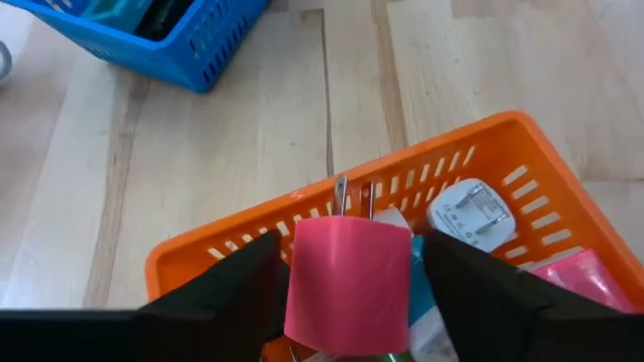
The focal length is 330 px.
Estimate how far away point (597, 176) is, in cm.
16.9
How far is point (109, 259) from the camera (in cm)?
17.0
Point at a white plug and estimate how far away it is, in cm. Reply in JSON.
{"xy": [465, 213], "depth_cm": 12.8}
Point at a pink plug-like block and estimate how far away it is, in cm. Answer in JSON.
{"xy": [348, 284], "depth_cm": 9.0}
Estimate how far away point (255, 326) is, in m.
0.078
